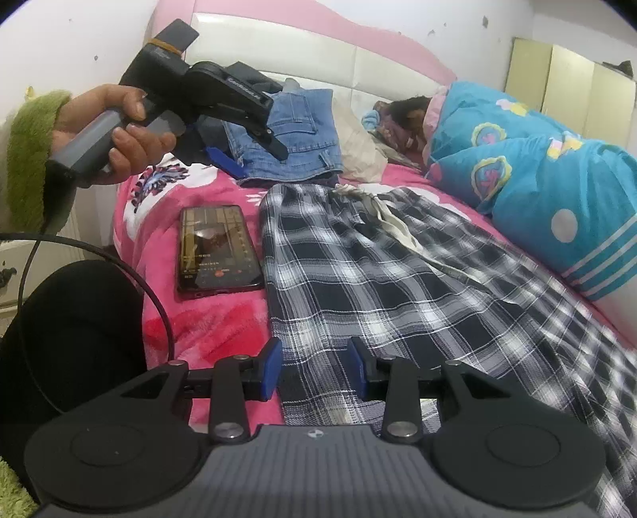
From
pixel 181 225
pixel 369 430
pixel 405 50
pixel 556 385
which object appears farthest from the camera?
pixel 405 50

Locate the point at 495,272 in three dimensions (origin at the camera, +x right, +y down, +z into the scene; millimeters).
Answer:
(251, -2, 369)

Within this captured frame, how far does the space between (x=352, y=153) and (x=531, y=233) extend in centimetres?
40.8

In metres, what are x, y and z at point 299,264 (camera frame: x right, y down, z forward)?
(-0.017, -0.008, 0.252)

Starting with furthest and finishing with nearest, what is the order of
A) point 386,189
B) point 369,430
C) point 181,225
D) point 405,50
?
1. point 405,50
2. point 386,189
3. point 181,225
4. point 369,430

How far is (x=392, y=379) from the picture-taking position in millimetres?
83

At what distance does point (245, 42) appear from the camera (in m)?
0.717

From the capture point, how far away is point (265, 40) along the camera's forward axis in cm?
74.7

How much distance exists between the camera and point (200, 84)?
19.8 centimetres

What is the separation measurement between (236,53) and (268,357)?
986 mm

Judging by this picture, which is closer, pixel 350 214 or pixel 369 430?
pixel 369 430

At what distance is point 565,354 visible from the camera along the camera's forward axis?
9.23 inches

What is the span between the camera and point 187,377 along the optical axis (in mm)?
84

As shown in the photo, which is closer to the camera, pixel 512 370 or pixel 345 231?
pixel 512 370

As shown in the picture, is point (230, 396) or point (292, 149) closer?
point (230, 396)

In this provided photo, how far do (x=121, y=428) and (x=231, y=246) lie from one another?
238mm

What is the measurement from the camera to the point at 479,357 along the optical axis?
0.206m

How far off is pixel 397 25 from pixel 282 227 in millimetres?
1364

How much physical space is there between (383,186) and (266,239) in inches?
17.12

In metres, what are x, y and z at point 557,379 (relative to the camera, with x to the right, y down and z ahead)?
(0.201, 0.089, 0.177)

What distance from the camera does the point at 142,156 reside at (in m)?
0.196

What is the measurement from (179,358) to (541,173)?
64.5 centimetres

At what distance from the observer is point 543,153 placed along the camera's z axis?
1.520 ft
